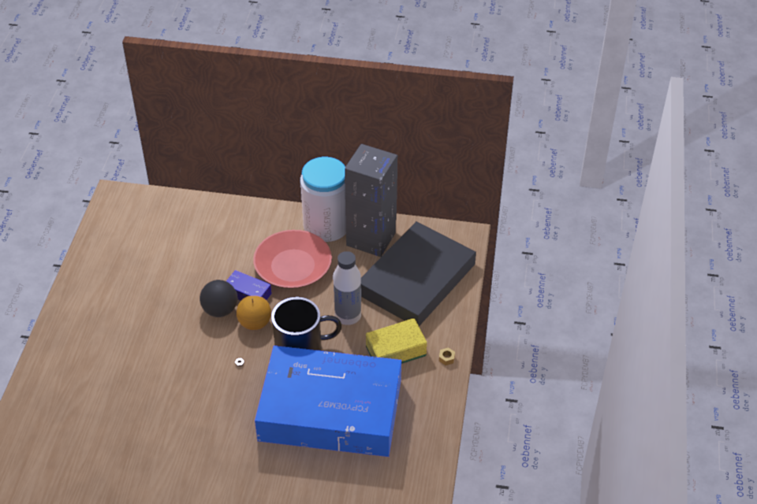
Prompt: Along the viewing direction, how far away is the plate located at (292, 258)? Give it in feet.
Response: 7.5 ft

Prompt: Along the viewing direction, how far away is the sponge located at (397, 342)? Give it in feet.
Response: 6.9 ft

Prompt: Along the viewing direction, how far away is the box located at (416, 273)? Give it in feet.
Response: 7.3 ft

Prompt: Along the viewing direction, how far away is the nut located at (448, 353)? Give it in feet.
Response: 7.0 ft

